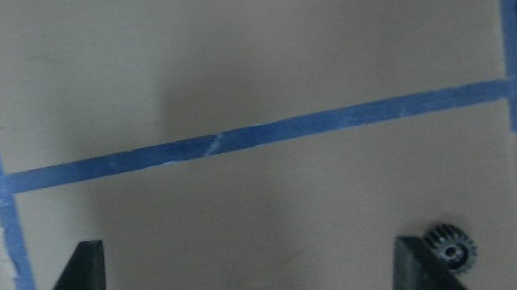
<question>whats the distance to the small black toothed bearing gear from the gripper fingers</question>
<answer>12 centimeters.</answer>
